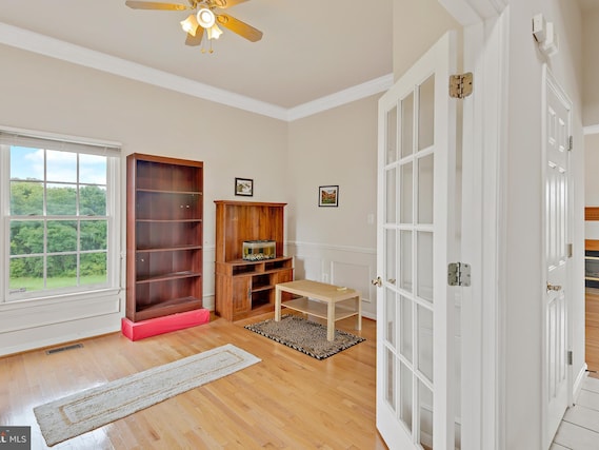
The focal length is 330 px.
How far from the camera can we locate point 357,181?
4.30m

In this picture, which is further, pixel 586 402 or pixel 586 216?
pixel 586 216

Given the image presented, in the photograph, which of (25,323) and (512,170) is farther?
(25,323)

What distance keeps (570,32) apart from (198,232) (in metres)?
3.80

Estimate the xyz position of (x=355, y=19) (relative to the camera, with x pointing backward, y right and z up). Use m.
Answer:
(-2.79, 0.47, 1.72)

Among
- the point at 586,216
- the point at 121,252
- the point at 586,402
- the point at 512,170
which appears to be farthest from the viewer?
the point at 586,216

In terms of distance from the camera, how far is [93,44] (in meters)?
3.17

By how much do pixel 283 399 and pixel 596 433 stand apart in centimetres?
188

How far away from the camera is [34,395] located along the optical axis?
2.31 meters

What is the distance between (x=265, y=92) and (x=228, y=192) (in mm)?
1419

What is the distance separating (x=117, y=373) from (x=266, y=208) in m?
2.77

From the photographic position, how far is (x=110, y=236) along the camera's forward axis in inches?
141

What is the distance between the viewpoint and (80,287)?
11.1 ft

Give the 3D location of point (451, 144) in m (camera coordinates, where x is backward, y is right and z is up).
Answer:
(-1.24, 0.56, 0.30)

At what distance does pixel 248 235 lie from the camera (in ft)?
15.0

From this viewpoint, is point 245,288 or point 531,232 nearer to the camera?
point 531,232

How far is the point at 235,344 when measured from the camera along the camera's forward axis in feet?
10.8

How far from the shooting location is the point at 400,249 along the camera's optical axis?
169cm

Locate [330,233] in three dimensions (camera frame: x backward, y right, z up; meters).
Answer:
(-4.63, 0.42, -0.12)

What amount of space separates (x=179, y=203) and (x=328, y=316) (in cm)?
223

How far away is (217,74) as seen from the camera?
151 inches

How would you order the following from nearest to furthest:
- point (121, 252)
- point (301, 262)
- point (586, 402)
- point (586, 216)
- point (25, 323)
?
point (586, 402) → point (25, 323) → point (121, 252) → point (301, 262) → point (586, 216)

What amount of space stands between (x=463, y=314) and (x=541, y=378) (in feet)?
2.39
